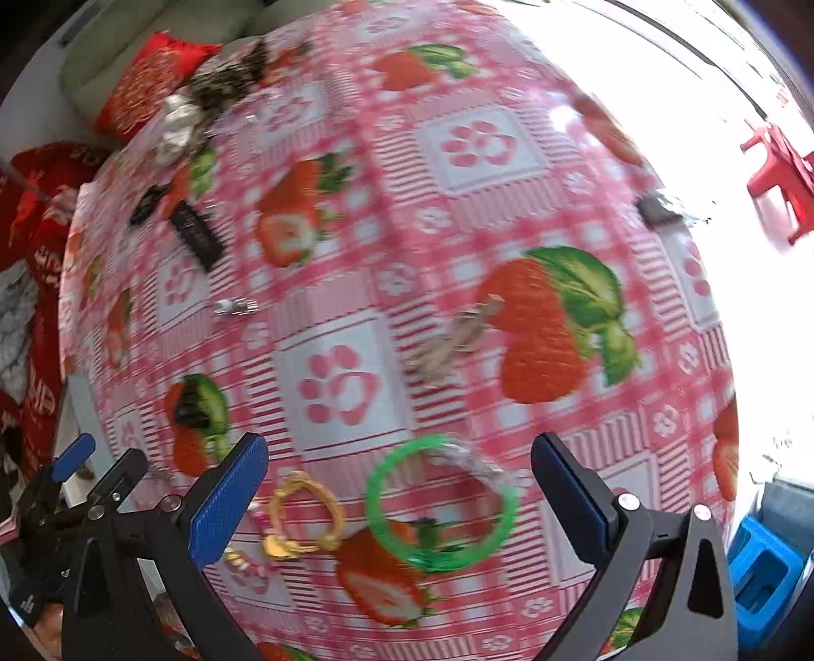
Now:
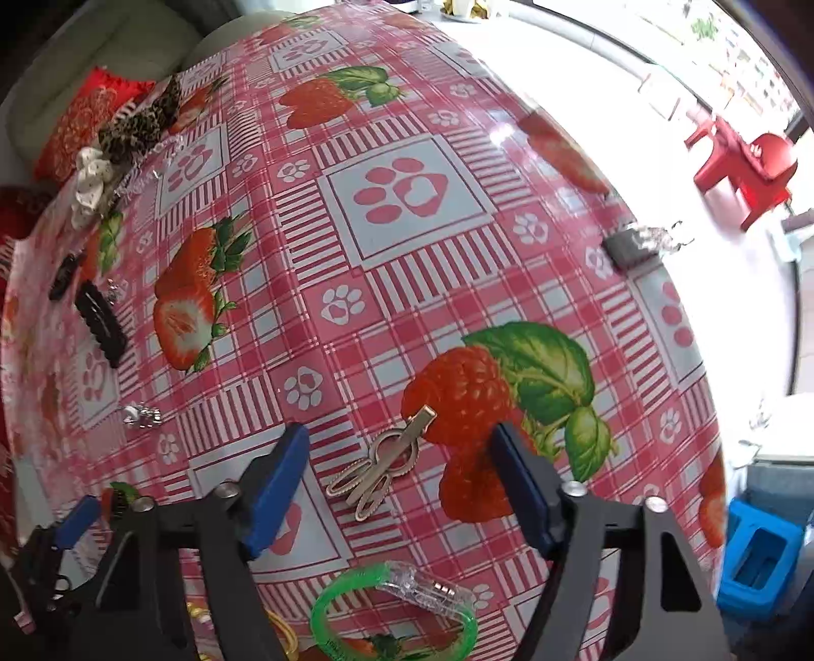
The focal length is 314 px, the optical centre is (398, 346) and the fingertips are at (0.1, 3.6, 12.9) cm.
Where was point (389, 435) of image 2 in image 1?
[464, 318]
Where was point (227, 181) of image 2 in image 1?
[328, 125]
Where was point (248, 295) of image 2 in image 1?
[350, 210]
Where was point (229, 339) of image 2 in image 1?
[330, 243]
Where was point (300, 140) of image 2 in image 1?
[393, 99]
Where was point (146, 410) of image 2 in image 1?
[241, 301]
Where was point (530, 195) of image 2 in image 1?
[579, 159]
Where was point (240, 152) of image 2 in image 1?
[338, 104]
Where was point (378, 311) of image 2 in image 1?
[459, 227]
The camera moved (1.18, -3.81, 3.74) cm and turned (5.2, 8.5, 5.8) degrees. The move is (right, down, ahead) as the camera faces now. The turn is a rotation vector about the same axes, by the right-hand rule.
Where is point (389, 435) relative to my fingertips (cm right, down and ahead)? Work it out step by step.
Same point in image 1: (464, 318)
Lens distortion: small
Without the rotation = (464, 318) rotated by (-5.2, -8.5, -5.8) degrees = (415, 343)
Disparity in y = 343 - 435 = -92 px
Pixels from centre = 343 - 346 = -3 px
Depth = (focal length * move down - pixels from centre * move ahead) / disparity = (314 * (-3.81) - (-3) * 3.74) / (-92) = (-1196.34 - (-11.22)) / (-92) = -1185.12 / (-92) = 12.9 cm
Right of the camera = (x - centre x) * depth / focal length = (389 - 398) * 12.9 / 314 = -0.4 cm
Down from the camera = (y - centre y) * depth / focal length = (435 - 346) * 12.9 / 314 = 3.7 cm
Offset = (right, down, depth) - fingertips = (-0.4, 3.7, 12.9) - (0.1, 3.6, 12.9) = (-0.5, 0.1, 0.0) cm
Between the fingers? yes
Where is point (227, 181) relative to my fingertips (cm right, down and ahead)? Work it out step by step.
Same point in image 1: (328, 125)
Lens distortion: too large to triangulate
Depth ≈ 16.2 cm
Right of the camera ≈ -11.3 cm
Down from the camera ≈ -10.9 cm
Offset = (right, down, depth) - fingertips = (-11.3, -10.9, 16.2) - (0.1, 3.6, 12.9) = (-11.4, -14.5, 3.3) cm
Between the fingers? no
